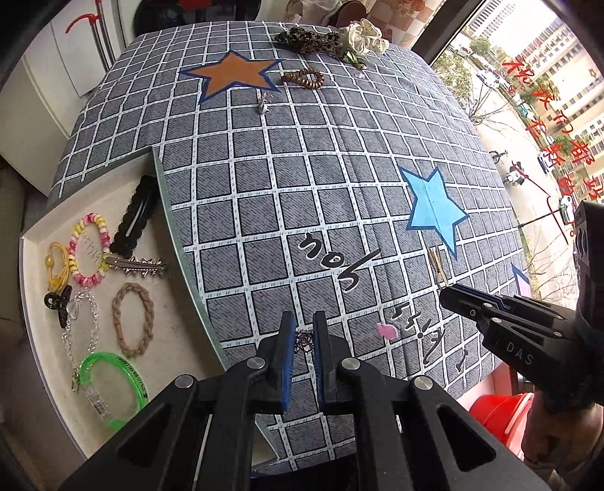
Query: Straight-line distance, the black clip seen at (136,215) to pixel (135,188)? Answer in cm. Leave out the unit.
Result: 3.4
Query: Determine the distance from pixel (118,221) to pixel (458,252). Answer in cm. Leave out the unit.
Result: 39.7
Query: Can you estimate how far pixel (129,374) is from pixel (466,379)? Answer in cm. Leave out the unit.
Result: 38.1
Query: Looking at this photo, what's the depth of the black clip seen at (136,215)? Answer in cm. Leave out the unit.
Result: 17.5
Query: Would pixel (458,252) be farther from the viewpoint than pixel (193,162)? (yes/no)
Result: Yes
